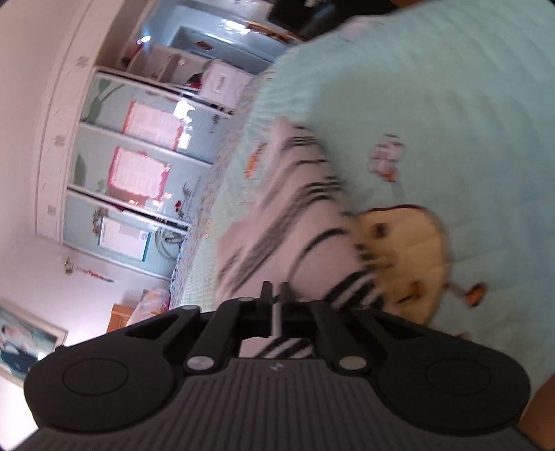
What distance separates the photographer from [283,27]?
123.6cm

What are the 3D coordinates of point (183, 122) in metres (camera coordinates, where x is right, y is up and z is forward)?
(-0.875, 0.940, 2.150)

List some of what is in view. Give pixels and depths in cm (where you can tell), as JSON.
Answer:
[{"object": "tall cabinet", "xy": [139, 163], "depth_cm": 216.3}, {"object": "striped garment", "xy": [301, 214]}]

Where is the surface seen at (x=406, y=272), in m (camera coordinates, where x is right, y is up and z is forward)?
(0.066, -0.025, 0.119)

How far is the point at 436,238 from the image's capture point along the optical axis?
0.352ft

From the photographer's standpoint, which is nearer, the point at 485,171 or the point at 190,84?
the point at 485,171

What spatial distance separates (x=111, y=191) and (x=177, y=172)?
2.424ft

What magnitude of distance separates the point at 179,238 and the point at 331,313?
8.722 ft

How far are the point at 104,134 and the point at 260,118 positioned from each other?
2.189 meters

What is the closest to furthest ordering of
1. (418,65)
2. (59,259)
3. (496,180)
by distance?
(496,180), (418,65), (59,259)

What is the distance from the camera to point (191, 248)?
1199 mm

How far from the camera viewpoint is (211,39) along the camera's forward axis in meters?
2.393

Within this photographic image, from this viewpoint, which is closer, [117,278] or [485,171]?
[485,171]

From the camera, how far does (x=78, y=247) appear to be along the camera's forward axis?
7.390 ft

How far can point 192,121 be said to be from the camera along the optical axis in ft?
7.100

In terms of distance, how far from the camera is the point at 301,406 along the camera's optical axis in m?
0.042

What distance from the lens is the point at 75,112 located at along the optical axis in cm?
173.1

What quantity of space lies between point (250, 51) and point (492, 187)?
323.0 cm
